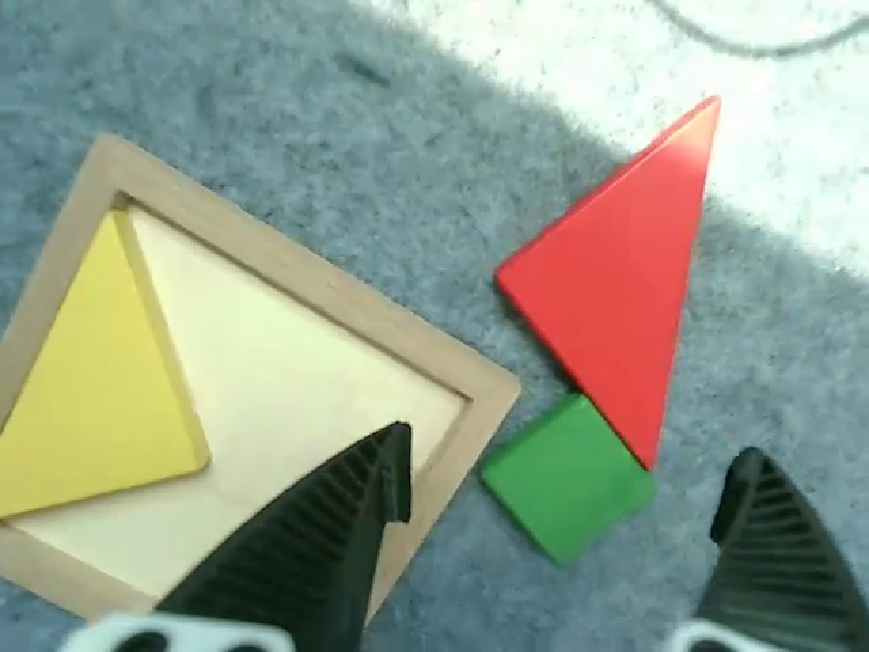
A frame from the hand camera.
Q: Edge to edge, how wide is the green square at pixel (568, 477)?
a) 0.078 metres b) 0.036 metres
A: b)
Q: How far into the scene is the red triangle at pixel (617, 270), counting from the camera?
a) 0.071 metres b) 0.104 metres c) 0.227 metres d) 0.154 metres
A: d)
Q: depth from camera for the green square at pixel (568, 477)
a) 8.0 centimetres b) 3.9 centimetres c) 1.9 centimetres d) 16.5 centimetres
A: d)
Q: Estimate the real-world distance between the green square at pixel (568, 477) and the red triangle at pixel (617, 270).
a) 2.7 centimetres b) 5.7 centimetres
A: b)
